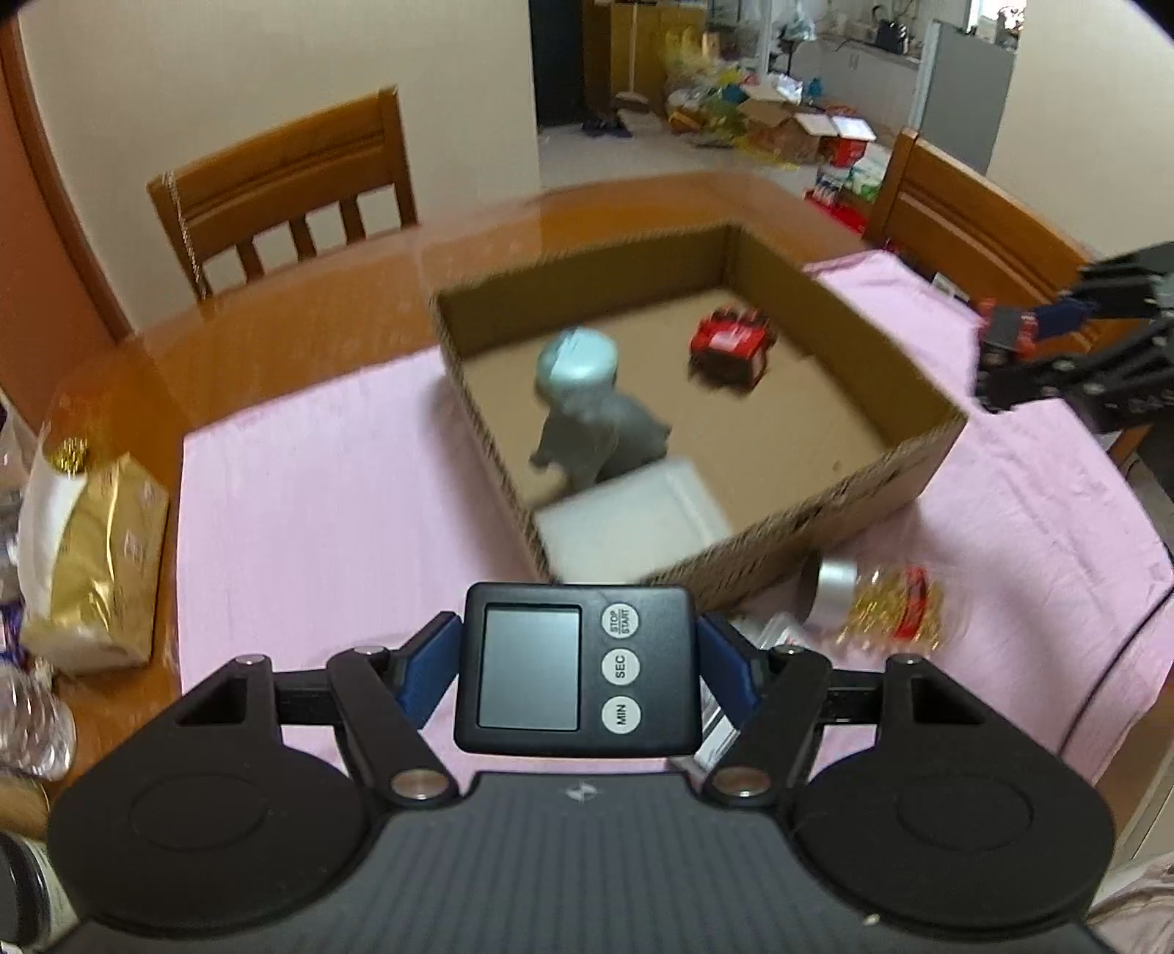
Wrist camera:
If paint floods the photo upward from the bottom, does the black timer at pixel 564,671 stay clear of it longer than the red toy car at pixel 731,343?
no
A robot must accept the correct claim about distance to the camera. Which does it accept: the red toy car at pixel 731,343 is nearer or the black timer at pixel 564,671 is nearer?
the black timer is nearer
Plotting raw top-origin pixel (x, y) centers on a standard y-up chart, which point sits nearer the chart's bottom, the black timer at pixel 564,671 or the red toy car at pixel 731,343?
the red toy car
Which side of the image has the cardboard box at pixel 841,435 in it, right or left?
right
A shout from the camera bounces off each object. Which of the red toy car at pixel 731,343 or the black timer at pixel 564,671 sends its echo back quicker?
the black timer
